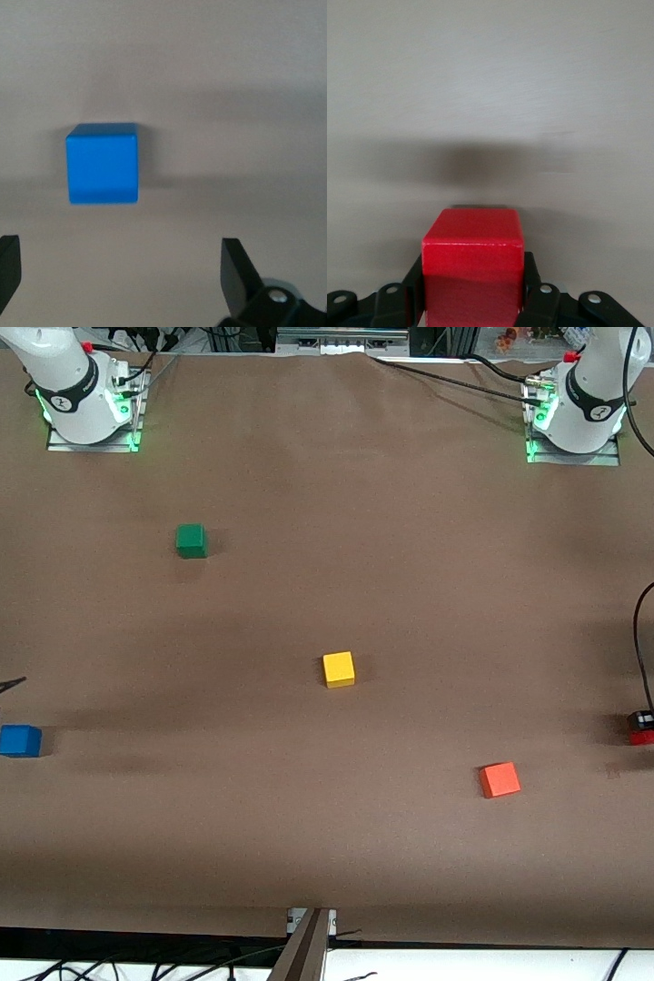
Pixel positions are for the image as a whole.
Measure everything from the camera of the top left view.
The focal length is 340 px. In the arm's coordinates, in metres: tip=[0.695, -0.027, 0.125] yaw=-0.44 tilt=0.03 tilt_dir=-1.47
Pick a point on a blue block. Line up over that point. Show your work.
Blue block: at (102, 164)
Spot straight below the gripper: (128, 190)
Error right in the picture ≈ -0.017 m
Error up in the picture ≈ 0.020 m
Picture right, in the arm's axes = (cos(yaw), sin(yaw)) = (cos(-0.44), sin(-0.44)) = (0.905, -0.426)
Picture up, in the arm's axes = (-sin(yaw), cos(yaw)) = (0.426, 0.905)
Move = error right * picture right + error up * picture up = -0.017 * (0.905, -0.426) + 0.020 * (0.426, 0.905) = (-0.007, 0.025) m
Target = tip + move = (0.695, -0.027) + (-0.007, 0.025) = (0.688, -0.002) m
Length of the move = sqrt((-0.007)^2 + 0.025^2) = 0.026 m
Lined up to begin with (within 0.02 m)? 0.026 >= 0.02, so no
